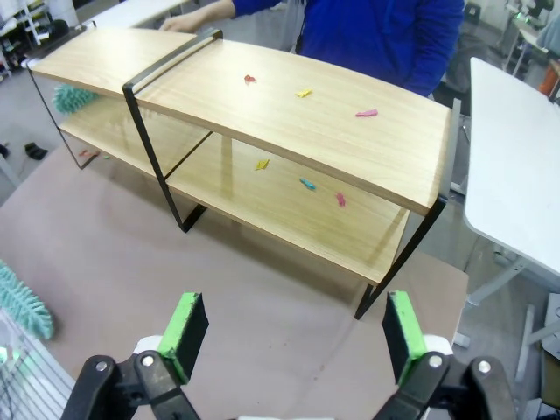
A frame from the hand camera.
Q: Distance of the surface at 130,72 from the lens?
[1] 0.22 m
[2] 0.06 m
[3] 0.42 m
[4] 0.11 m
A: 3
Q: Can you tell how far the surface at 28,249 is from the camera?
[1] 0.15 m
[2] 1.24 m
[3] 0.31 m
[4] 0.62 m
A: 4
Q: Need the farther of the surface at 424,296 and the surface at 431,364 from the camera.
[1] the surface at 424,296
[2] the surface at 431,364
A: 1
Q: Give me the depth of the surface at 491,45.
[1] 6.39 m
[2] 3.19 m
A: 2
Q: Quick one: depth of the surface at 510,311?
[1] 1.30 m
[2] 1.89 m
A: 1
